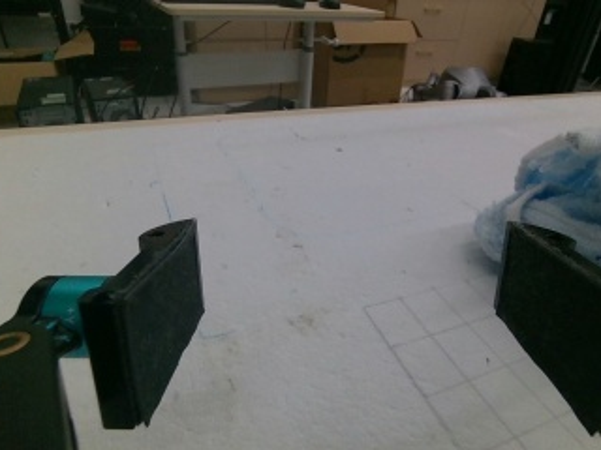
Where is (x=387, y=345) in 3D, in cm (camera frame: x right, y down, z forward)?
(3.5, 4.8, 16.1)

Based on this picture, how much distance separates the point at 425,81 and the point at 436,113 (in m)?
2.452

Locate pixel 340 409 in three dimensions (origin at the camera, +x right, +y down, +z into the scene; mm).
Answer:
(14, 62, 136)

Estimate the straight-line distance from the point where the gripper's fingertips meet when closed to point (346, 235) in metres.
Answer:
0.115

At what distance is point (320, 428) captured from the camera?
0.427ft

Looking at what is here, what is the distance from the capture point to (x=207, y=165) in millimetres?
295

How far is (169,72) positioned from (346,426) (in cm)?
241.7

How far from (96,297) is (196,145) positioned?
0.908 ft

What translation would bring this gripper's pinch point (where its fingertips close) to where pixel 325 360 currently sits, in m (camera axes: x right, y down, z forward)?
(-0.003, 0.045, 0.041)

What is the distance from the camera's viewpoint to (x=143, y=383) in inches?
2.75

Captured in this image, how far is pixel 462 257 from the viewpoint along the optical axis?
0.215 metres

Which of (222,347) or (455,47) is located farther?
(455,47)

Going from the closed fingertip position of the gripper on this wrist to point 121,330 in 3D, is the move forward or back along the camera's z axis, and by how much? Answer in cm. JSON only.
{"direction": "back", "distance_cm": 4.7}

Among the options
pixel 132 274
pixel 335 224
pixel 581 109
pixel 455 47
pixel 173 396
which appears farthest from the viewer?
pixel 455 47

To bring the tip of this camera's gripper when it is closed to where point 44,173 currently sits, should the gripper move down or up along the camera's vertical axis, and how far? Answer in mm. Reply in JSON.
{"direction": "up", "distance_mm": 41}

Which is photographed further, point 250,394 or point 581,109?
point 581,109

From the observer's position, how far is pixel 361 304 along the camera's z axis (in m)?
0.180

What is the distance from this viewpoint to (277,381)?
0.144 metres

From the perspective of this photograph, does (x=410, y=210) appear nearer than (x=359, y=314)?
No

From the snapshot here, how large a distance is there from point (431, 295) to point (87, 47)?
2607 mm

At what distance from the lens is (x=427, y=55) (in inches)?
101.17

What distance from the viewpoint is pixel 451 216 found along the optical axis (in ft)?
0.827

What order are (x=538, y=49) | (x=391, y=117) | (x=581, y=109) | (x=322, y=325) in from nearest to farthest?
(x=322, y=325) → (x=391, y=117) → (x=581, y=109) → (x=538, y=49)

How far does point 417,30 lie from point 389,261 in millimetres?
2512

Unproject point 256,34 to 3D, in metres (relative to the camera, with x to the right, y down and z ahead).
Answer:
(-0.230, -0.998, 2.122)

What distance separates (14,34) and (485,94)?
2.818 meters

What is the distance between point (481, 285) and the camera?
19.6 centimetres
